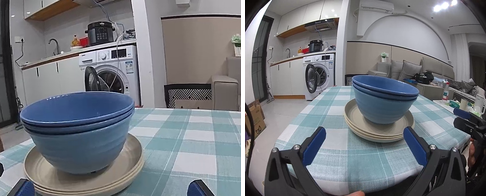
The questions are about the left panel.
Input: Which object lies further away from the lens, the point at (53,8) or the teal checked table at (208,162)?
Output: The point at (53,8).
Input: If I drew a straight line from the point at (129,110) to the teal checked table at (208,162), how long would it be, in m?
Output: 0.170 meters.
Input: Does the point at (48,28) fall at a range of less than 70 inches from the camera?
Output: No.
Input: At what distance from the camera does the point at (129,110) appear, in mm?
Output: 227 millimeters.
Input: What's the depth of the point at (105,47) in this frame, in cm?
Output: 178.5 centimeters.
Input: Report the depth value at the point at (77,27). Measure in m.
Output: 2.524 meters.
